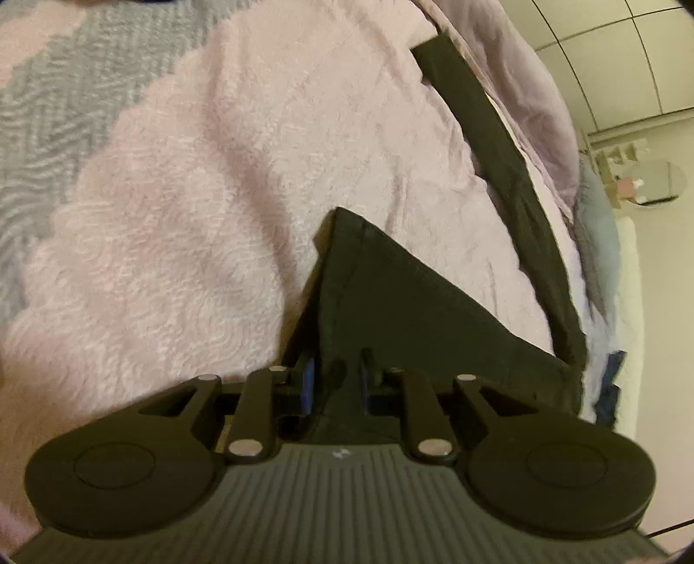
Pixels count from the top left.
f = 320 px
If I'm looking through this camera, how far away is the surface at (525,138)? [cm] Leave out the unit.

53.8

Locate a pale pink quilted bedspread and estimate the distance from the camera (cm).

(208,225), 14.6cm

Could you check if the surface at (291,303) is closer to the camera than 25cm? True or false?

true

